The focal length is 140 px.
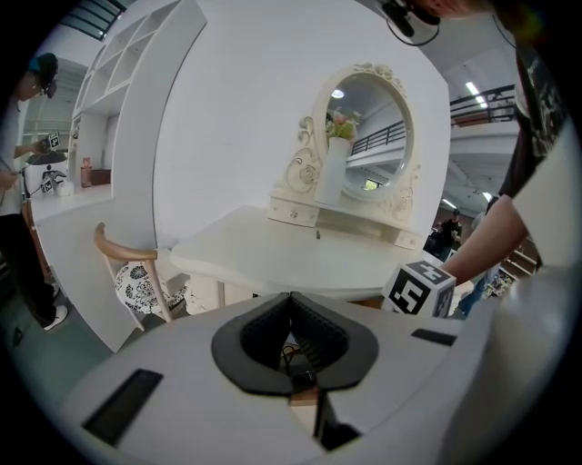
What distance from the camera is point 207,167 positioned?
53.8cm

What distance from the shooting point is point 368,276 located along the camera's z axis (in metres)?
0.258

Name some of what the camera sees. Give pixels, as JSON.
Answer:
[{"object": "carved mirror", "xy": [364, 136]}]

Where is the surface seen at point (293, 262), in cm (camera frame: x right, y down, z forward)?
(0.6, 6.0, 25.1)

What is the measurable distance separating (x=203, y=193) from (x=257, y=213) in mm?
316

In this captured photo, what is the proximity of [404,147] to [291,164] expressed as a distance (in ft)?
2.026

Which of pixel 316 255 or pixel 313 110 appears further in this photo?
pixel 313 110

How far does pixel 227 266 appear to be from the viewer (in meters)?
0.194

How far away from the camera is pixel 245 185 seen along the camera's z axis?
1.860 feet

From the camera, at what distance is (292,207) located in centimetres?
45.4

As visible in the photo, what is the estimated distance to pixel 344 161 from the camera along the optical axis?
43.7 centimetres

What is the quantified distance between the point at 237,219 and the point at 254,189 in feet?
0.739

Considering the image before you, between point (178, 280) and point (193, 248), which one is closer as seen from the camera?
point (193, 248)

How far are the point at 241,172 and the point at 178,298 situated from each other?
58.1 cm

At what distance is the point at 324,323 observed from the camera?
2.59 inches

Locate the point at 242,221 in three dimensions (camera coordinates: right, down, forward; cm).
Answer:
(-14.2, -2.6, 39.5)

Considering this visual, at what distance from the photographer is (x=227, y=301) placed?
25.3cm

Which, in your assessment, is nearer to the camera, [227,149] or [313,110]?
[313,110]
